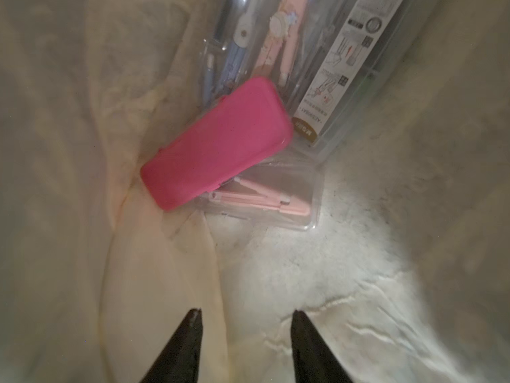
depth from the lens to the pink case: 16.1 cm.
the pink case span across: 4.8 cm.
